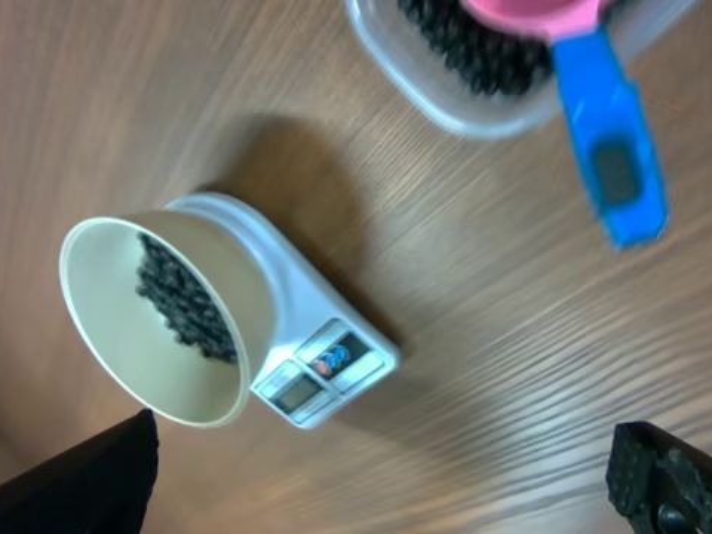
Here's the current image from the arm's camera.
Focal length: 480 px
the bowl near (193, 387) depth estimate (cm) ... 39.2
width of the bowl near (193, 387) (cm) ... 15.1
